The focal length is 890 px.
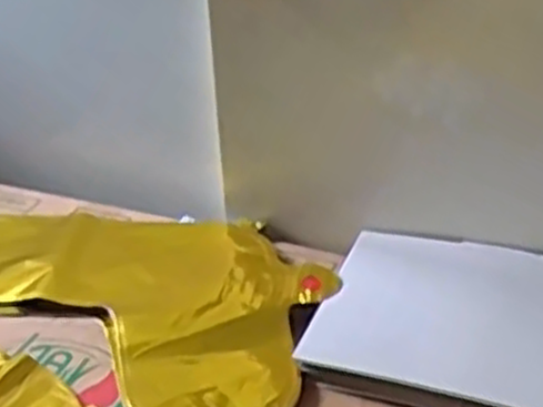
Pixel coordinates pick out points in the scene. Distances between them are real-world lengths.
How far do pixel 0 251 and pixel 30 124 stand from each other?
908 millimetres

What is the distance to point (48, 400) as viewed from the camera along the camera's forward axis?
1.891 ft

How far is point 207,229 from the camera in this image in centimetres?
77.7

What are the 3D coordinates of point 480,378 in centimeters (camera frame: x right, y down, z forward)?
(13.1, 11.0, 57.4)

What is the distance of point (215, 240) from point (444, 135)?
0.708ft

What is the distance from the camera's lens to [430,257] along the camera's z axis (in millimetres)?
679

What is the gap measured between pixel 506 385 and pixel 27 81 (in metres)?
1.23

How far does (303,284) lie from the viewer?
665mm

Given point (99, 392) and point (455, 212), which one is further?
point (455, 212)

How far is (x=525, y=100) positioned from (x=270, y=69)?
219mm

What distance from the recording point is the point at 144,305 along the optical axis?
66.4 centimetres

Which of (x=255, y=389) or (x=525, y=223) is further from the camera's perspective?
(x=525, y=223)

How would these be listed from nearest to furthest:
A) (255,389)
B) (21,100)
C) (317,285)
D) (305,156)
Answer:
(255,389), (317,285), (305,156), (21,100)

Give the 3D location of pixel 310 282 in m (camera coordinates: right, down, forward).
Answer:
(0.028, 0.058, 0.664)

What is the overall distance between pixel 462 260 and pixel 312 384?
16.4 centimetres

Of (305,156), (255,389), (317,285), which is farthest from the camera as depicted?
(305,156)

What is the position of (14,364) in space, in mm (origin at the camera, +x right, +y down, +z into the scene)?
(-177, 111, 610)

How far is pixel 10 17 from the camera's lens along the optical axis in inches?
58.63

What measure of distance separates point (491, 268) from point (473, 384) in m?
0.12

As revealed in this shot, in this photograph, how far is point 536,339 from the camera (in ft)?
1.96

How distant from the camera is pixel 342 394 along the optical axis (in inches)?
22.88

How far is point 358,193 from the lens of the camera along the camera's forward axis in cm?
78.0
